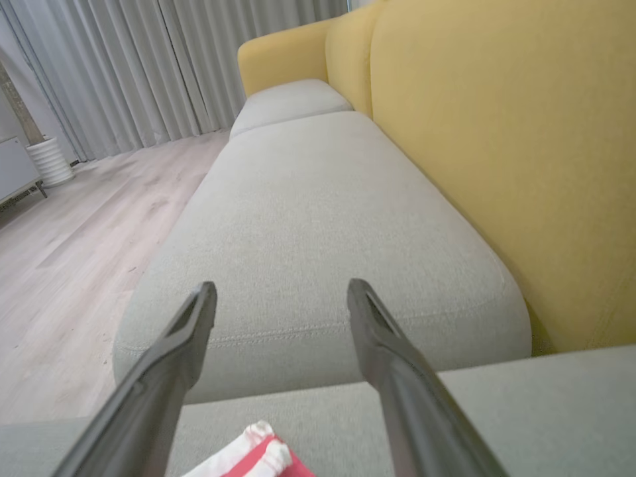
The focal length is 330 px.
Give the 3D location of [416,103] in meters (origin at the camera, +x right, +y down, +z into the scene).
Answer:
(0.228, -0.316, 0.826)

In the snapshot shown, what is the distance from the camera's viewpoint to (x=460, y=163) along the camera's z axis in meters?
0.629

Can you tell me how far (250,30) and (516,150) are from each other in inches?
122.76

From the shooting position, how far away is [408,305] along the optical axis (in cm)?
38.7

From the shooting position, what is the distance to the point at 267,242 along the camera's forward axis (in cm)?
49.9

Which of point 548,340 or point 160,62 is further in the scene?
point 160,62

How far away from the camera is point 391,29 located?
3.183 feet

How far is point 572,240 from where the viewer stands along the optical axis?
1.298 ft

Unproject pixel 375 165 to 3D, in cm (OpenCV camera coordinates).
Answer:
(11.8, -15.1, 72.2)

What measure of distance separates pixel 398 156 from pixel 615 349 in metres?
0.565

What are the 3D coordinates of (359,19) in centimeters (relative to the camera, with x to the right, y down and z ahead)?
(15.7, -85.2, 135.5)

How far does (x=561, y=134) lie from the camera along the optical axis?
0.393 metres

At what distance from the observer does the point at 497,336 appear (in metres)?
0.390

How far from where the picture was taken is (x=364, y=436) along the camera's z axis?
0.764 ft

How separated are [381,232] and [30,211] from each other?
8.844 ft

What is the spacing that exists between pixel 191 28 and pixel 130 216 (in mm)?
2083

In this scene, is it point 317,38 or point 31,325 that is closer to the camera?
point 31,325

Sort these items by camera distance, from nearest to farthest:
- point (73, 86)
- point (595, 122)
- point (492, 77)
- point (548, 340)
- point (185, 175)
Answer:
point (595, 122) < point (548, 340) < point (492, 77) < point (185, 175) < point (73, 86)

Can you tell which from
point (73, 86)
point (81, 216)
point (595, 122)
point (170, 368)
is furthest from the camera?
point (73, 86)

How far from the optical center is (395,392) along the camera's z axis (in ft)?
0.243

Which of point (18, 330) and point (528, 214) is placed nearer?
point (528, 214)

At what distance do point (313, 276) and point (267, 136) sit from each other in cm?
79.7

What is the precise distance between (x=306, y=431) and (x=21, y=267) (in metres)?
1.815
